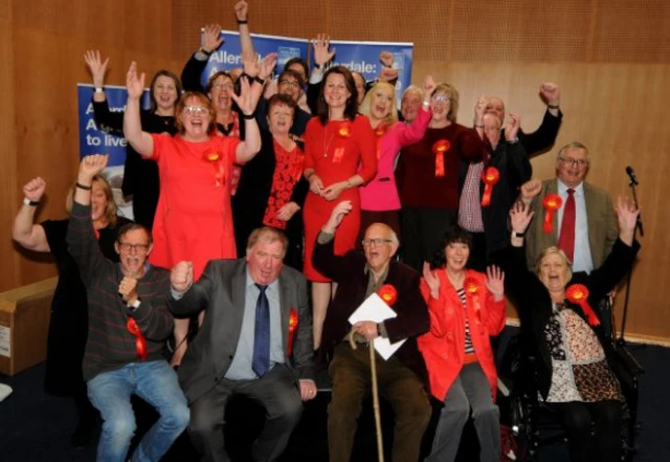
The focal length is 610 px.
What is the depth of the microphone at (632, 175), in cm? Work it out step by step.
Edge pixels: (628, 165), (635, 186)
True size across the line of sight ≈ 16.3 cm
Size in the image = sqrt((635 - 628)^2 + (186 - 165)^2) = 22 px
Distance = focal length * true size / size in the image = 610 * 16.3 / 22 = 452.0 cm
